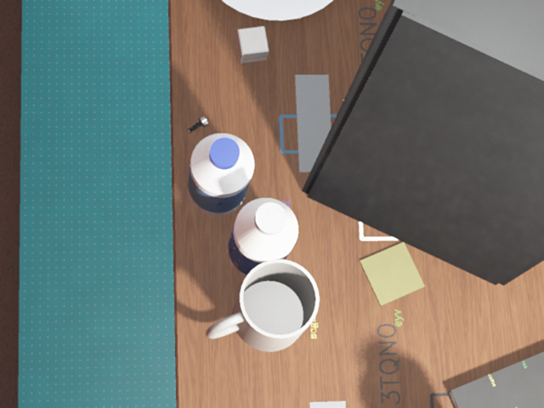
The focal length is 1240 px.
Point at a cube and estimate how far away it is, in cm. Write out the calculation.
Position in the image: (252, 44)
Opposite edges: (250, 28), (254, 60)
Span in pixels = √((254 - 250)² + (60 - 28)²) = 32 px
Real span ≈ 3.6 cm
Depth = focal length · real span / span in pixels = 1240 · 3.6 / 32 = 139.5 cm
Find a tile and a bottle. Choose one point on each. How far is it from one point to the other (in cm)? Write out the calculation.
Tile: at (392, 274), depth ≈ 135.3 cm
Bottle: at (219, 174), depth ≈ 124.3 cm
Offset across the image ≈ 21.1 cm
Depth offset = 135.3 - 124.3 = 11.0 cm
Straight-line distance = √(offset across the image² + depth offset²) = √(21.1² + 11.0²) = 23.8 cm
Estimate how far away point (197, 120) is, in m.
1.376
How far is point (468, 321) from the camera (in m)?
1.352
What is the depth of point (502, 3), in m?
0.876
